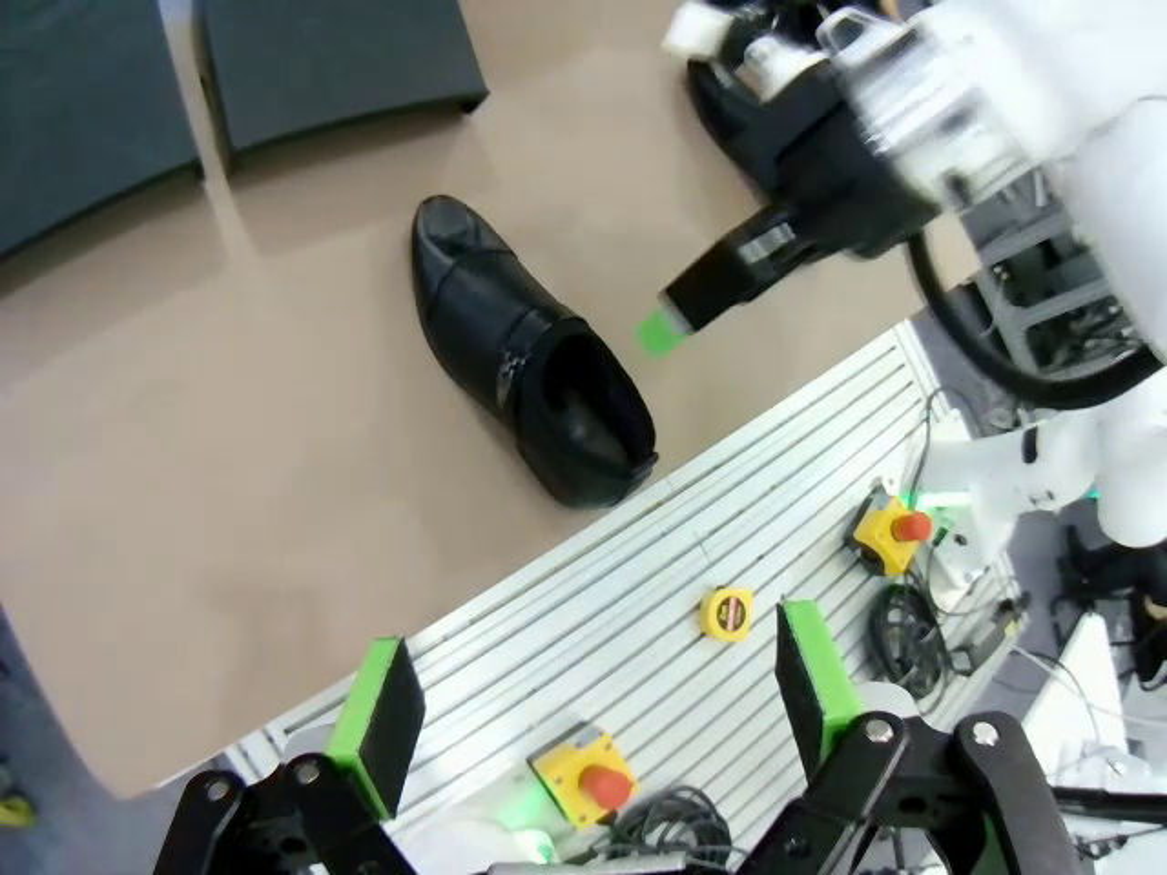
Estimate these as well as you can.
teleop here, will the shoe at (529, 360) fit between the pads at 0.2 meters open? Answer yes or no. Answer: yes
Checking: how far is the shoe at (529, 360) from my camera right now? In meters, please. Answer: 0.437
